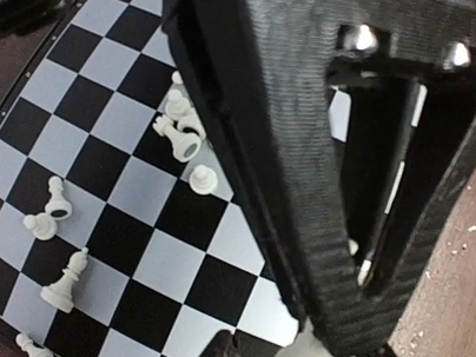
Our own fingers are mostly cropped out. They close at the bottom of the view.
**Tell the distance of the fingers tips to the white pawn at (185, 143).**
Around 14.5 centimeters to the white pawn at (185, 143).

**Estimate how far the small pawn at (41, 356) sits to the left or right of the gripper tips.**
13.7 centimeters left, roughly.

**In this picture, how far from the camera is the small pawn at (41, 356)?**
Roughly 16.2 centimeters.

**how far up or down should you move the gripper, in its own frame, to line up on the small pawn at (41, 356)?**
Move the gripper 8.4 centimeters down.

